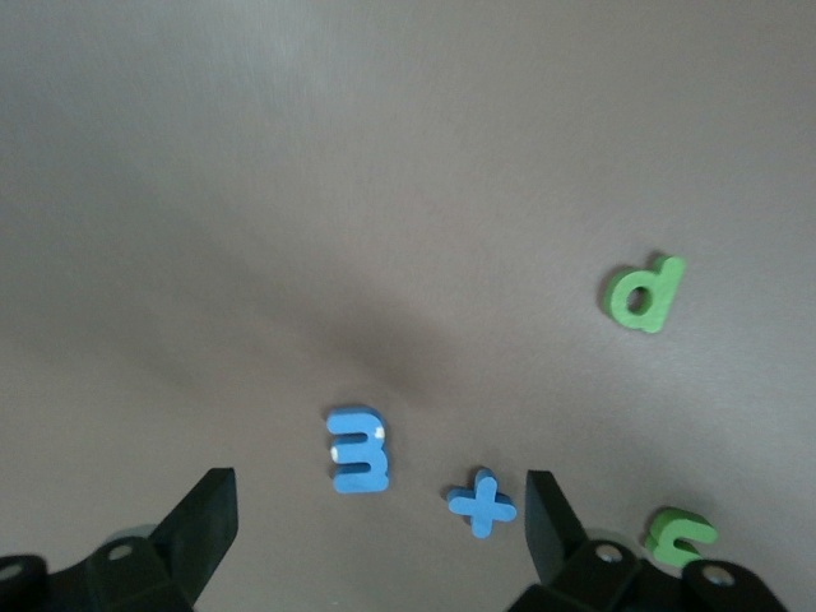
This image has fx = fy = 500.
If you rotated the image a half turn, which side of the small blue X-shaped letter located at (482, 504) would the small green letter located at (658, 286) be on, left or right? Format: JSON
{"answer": "left"}

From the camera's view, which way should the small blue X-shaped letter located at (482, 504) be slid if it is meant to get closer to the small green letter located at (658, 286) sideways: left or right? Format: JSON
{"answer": "right"}

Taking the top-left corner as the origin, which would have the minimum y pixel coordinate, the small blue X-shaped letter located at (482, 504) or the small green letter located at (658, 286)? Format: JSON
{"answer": "the small green letter"}

